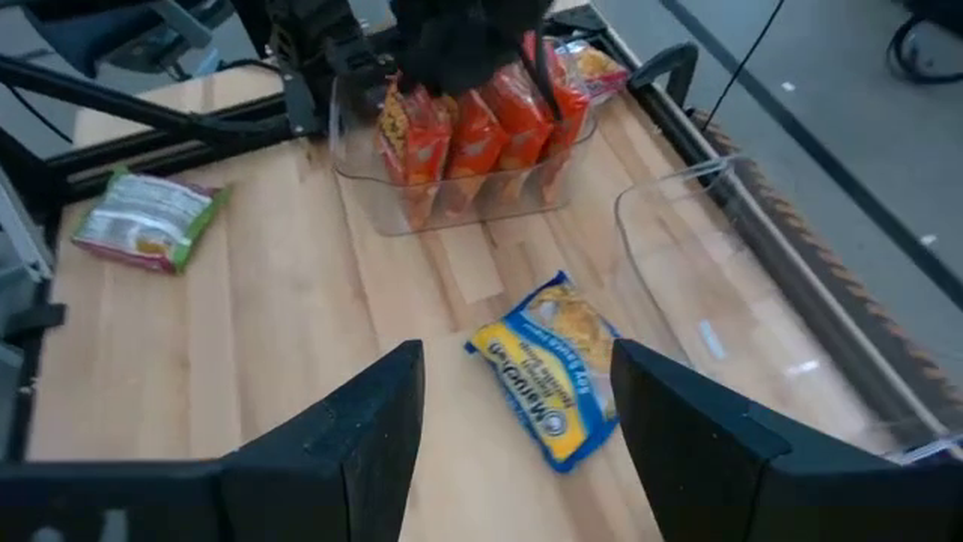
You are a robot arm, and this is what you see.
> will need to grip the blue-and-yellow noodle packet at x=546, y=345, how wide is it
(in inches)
approximately 4.5 in
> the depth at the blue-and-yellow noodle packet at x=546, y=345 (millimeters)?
approximately 424 mm
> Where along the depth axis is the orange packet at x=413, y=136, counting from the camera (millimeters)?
approximately 439 mm
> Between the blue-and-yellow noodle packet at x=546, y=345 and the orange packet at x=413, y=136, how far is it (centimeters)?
approximately 22.1 cm
